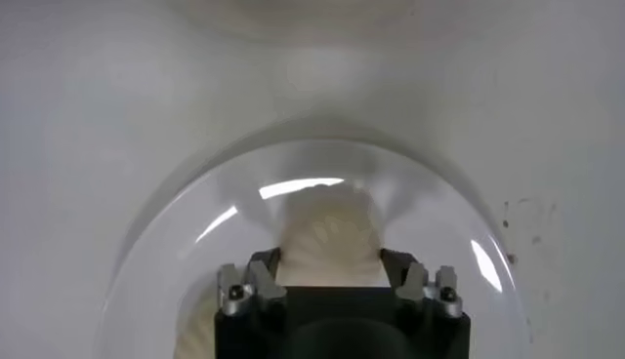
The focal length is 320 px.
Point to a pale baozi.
x=330, y=234
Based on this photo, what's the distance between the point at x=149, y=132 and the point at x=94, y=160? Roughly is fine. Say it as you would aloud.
two inches
